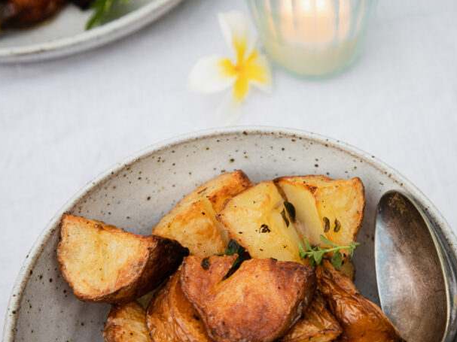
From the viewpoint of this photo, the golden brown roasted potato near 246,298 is 12 inches away.
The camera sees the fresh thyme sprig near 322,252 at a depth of 12 inches.
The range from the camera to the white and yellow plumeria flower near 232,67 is 17 inches.
